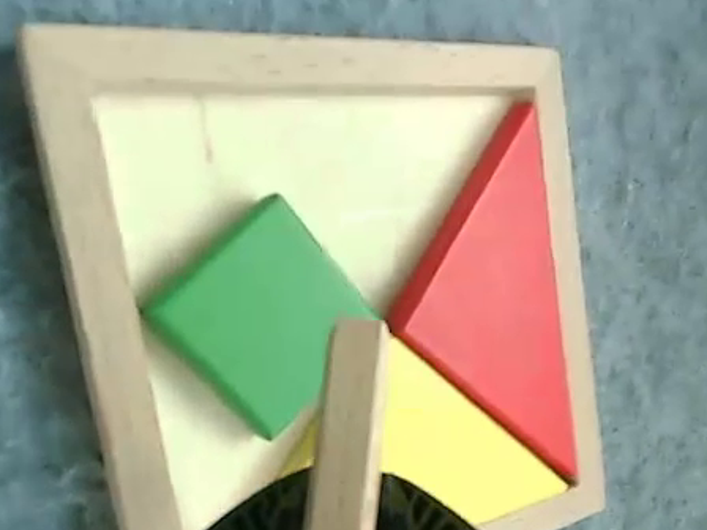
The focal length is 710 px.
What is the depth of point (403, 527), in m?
0.107
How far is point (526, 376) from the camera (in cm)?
18.2
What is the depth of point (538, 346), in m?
0.184
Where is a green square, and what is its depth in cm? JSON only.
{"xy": [254, 314], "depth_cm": 13.9}
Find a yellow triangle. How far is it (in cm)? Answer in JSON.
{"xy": [460, 437], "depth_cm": 17.1}
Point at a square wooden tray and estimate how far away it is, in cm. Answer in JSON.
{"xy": [59, 216], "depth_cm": 12.1}
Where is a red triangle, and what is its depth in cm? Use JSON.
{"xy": [499, 317], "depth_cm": 17.6}
